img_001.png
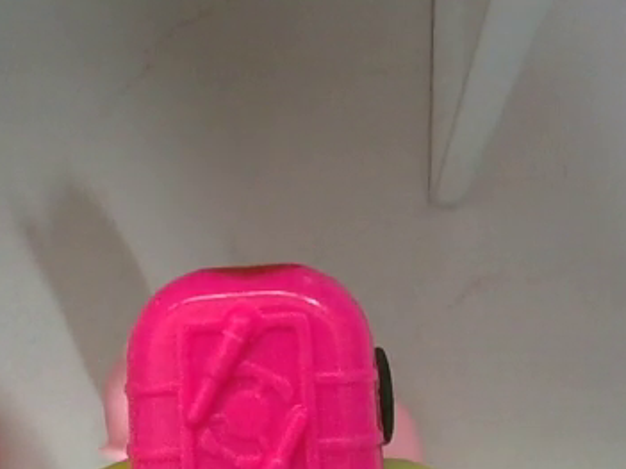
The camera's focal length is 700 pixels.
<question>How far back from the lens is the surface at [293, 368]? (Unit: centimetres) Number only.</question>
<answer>6.7</answer>
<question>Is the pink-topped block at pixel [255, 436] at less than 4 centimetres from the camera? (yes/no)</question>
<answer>No.</answer>
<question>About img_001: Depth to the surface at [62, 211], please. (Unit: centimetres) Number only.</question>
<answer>28.1</answer>
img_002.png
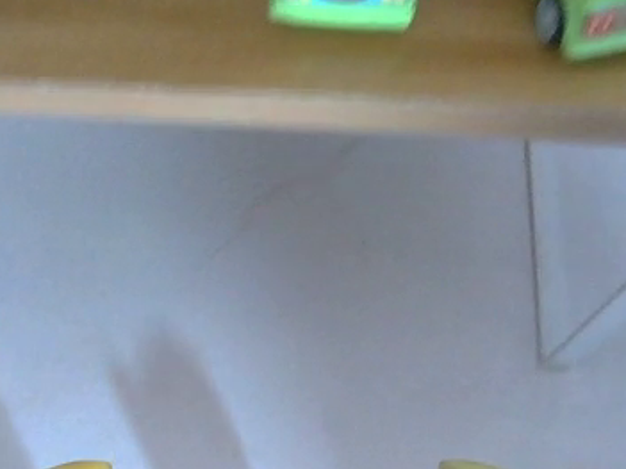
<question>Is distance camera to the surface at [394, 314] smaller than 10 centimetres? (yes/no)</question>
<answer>No.</answer>
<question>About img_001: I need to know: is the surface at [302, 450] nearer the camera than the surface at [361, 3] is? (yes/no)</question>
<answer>Yes.</answer>
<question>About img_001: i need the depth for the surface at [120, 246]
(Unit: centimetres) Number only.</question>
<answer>27.5</answer>
